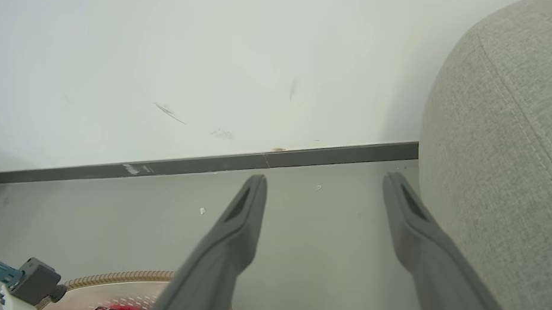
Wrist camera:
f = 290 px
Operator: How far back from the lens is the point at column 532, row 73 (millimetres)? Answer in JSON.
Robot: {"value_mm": 171}
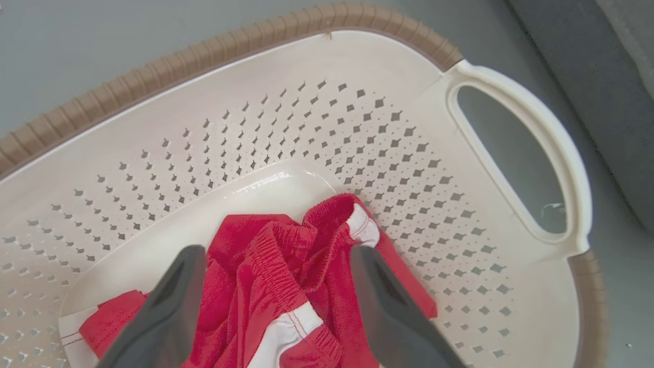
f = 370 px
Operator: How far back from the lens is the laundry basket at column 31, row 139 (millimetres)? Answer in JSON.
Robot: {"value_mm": 125}
